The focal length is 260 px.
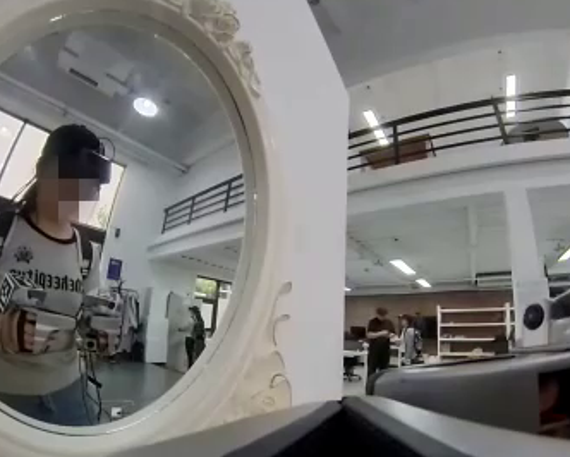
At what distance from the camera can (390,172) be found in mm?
2664

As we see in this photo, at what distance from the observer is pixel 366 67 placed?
3148 millimetres

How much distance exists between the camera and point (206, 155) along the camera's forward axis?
494.8 cm

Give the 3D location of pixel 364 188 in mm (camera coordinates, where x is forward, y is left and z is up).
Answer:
(2768, -860, 460)

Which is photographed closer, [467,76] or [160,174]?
[467,76]

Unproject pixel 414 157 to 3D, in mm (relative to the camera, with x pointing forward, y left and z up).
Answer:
(2686, -1416, 846)

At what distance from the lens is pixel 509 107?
2.613 meters

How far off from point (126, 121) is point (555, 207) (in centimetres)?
660.3

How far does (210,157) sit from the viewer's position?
4.833m

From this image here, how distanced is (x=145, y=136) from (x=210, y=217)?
2.301 metres

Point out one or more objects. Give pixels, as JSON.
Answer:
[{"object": "mirror", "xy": [79, 270]}]

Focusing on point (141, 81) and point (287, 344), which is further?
point (141, 81)

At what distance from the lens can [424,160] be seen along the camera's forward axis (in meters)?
2.531

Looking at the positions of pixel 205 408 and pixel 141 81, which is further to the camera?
pixel 141 81

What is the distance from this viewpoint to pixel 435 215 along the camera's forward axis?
8.929 ft

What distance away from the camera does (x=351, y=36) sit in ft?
9.578

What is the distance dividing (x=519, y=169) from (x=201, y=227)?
13.690 ft

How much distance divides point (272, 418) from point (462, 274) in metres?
4.881
